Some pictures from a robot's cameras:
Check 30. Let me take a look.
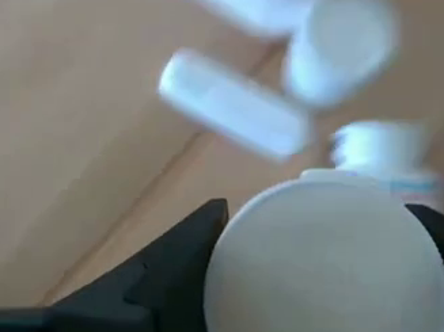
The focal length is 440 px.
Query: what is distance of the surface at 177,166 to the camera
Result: The surface at 177,166 lies at roughly 0.239 m from the camera.
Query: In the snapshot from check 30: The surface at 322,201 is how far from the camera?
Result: The distance between the camera and the surface at 322,201 comes out to 0.083 m.
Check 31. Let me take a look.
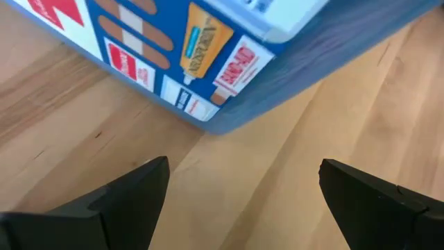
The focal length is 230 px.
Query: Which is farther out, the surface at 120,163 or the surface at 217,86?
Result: Of the surface at 120,163 and the surface at 217,86, the one with the larger depth is the surface at 120,163.
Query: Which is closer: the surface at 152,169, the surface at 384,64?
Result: Of the two, the surface at 152,169 and the surface at 384,64, the one nearest the camera is the surface at 152,169.
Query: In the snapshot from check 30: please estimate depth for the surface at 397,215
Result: The range from the camera to the surface at 397,215 is 0.079 m.
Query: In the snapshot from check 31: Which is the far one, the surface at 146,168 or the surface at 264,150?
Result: Between the surface at 146,168 and the surface at 264,150, the one lying at greater depth is the surface at 264,150.
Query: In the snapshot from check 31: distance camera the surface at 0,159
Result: The estimated depth of the surface at 0,159 from the camera is 0.097 m.
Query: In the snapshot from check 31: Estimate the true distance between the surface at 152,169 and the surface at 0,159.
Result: The vector from the surface at 152,169 to the surface at 0,159 has a length of 0.069 m.
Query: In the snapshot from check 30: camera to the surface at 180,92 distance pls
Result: Relative to the camera, the surface at 180,92 sits at a depth of 0.227 m.
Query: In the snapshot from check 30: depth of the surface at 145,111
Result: The camera is separated from the surface at 145,111 by 0.242 m.
